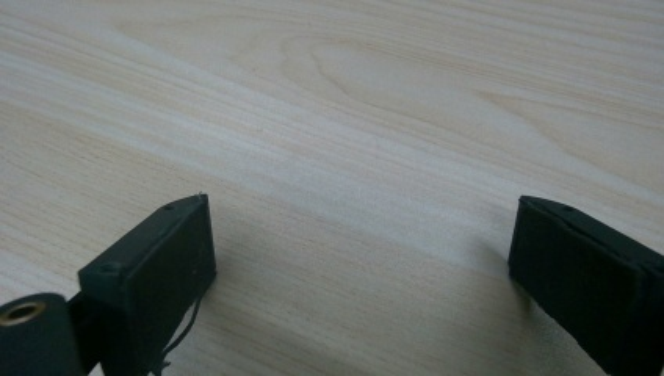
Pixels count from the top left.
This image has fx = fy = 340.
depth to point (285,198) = 111mm.
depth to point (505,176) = 116mm.
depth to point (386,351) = 90mm.
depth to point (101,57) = 141mm.
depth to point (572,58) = 142mm.
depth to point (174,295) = 68mm.
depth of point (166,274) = 65mm.
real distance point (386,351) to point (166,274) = 59mm.
